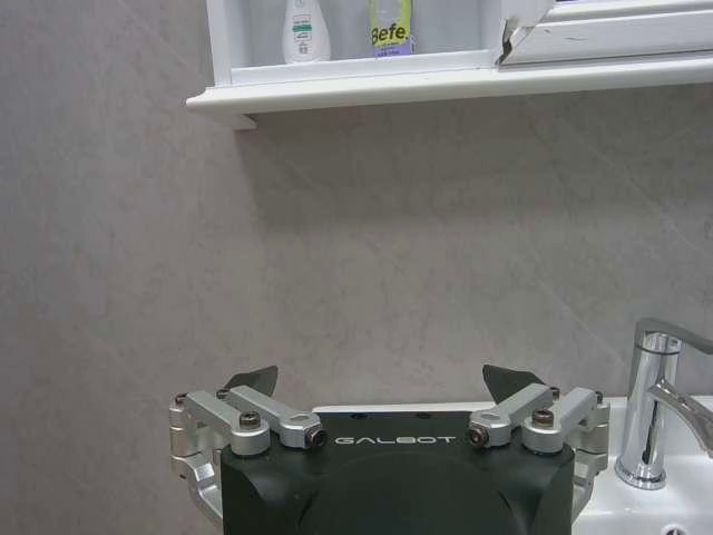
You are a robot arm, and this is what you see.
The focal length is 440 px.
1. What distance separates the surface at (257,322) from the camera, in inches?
14.6
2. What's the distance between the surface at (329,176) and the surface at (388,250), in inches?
2.9
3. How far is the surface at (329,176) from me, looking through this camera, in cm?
34.5
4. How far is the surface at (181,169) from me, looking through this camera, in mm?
352
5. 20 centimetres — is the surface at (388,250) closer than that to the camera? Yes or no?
No.
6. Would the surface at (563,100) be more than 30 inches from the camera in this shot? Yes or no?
No.
